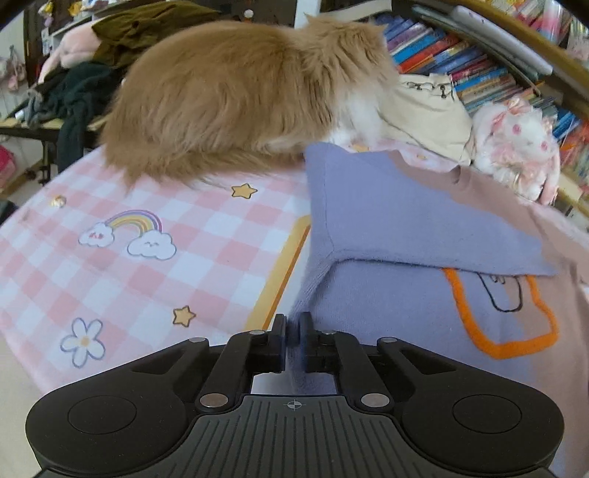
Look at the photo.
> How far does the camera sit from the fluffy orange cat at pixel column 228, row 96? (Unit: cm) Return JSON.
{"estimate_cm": 24.8}
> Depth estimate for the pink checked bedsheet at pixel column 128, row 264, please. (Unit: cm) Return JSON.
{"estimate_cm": 18.6}
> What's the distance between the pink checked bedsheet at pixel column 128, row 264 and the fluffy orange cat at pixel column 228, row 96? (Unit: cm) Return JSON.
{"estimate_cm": 19.4}
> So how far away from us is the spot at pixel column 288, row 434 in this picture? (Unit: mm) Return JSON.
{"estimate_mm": 49}
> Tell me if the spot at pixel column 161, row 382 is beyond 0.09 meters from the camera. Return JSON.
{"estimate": false}
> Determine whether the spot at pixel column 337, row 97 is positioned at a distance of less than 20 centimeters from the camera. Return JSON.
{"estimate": false}
